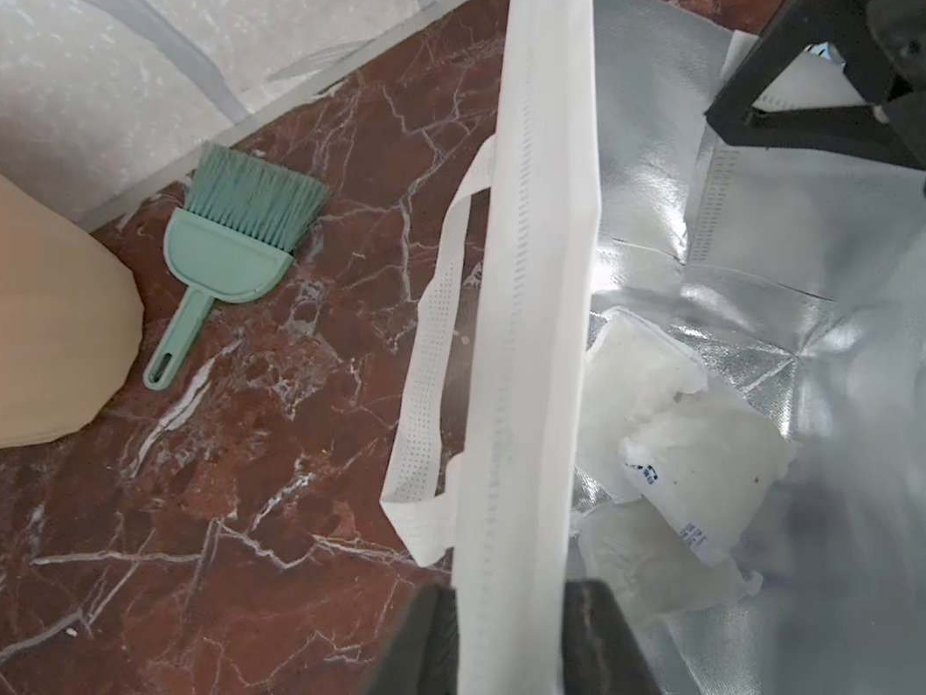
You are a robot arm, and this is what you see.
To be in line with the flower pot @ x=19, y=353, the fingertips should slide 31cm left.
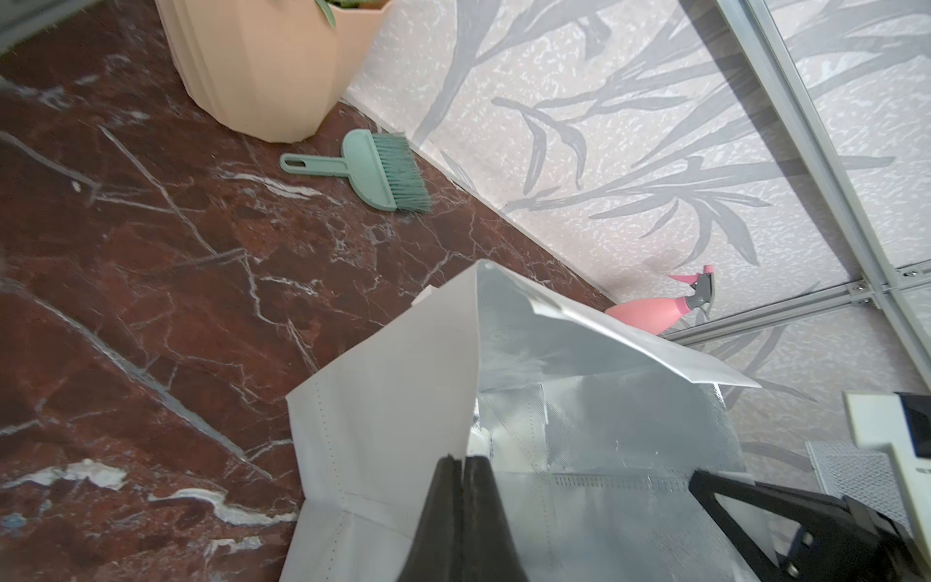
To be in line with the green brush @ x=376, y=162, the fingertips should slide 12cm left.
